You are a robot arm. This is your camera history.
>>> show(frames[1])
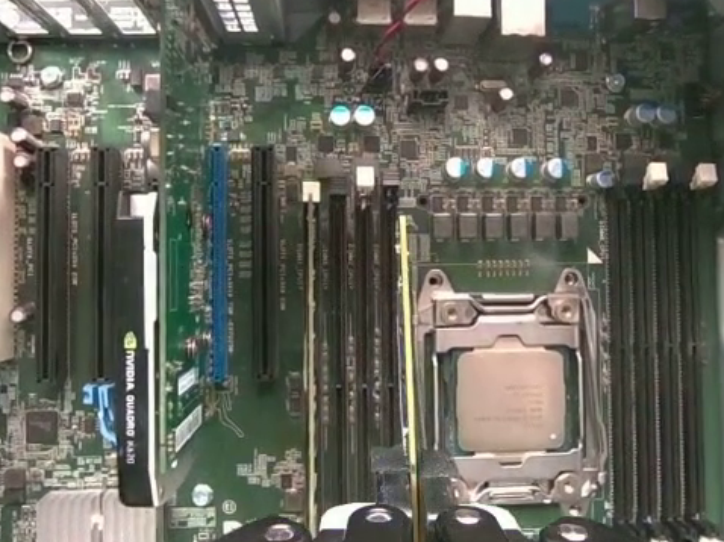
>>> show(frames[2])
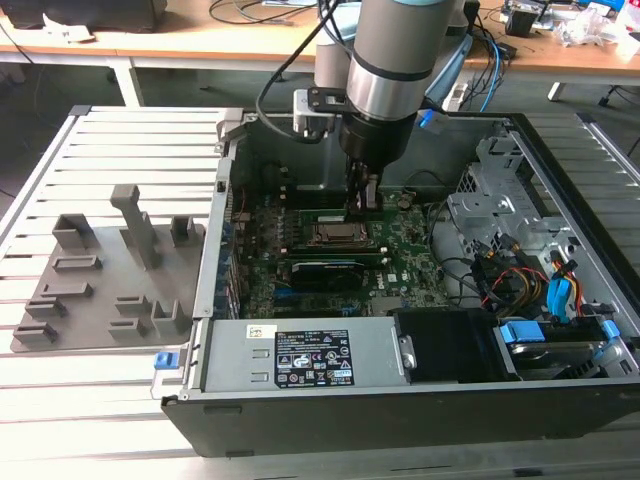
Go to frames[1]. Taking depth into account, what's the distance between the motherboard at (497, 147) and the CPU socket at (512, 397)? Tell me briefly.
roughly 10.0 cm
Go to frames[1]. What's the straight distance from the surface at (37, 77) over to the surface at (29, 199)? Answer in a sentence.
It's about 4.8 cm.
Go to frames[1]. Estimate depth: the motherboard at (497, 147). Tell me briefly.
Roughly 24.3 cm from the viewpoint.
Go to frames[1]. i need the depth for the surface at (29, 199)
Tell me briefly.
About 23.5 cm from the camera.
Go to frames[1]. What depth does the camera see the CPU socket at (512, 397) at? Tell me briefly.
About 23.7 cm.
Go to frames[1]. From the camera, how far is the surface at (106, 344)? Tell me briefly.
Roughly 23.3 cm.
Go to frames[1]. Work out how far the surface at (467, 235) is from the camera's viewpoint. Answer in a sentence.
It's roughly 23.7 cm from the lens.
